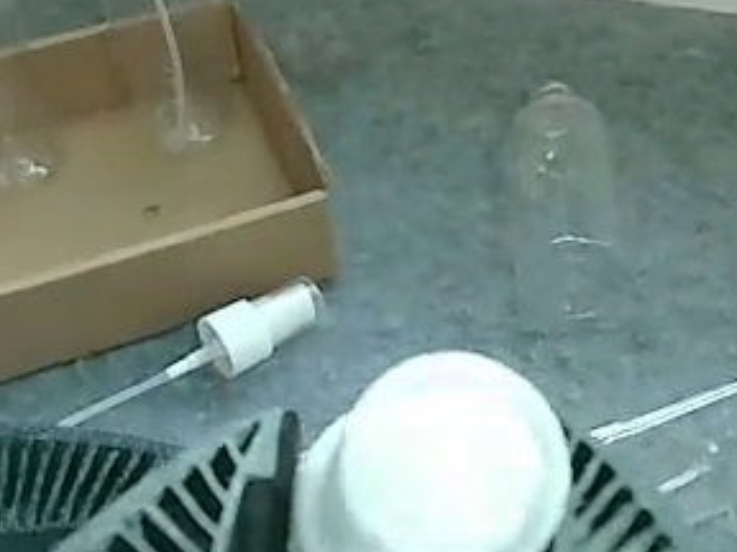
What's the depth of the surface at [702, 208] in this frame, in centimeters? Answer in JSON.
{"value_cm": 43}
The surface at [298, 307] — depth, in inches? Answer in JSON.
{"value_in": 16}
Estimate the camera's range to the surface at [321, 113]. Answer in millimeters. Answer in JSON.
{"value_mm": 499}
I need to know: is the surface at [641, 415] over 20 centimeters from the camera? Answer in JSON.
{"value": true}
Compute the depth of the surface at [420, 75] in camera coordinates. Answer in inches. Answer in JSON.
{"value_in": 20}
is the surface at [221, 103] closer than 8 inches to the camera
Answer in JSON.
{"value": false}
